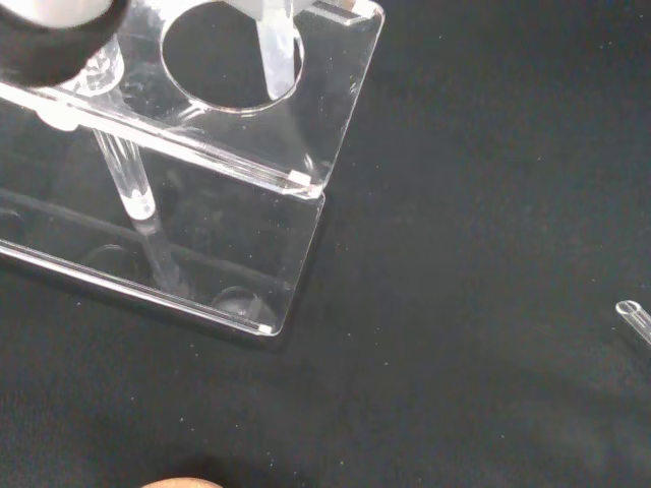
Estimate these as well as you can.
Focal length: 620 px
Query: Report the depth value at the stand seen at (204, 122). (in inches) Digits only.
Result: 7.7
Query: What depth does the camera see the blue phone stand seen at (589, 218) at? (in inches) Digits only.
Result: not in frame
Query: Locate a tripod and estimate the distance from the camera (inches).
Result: not in this picture
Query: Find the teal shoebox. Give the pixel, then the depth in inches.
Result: teal shoebox not visible
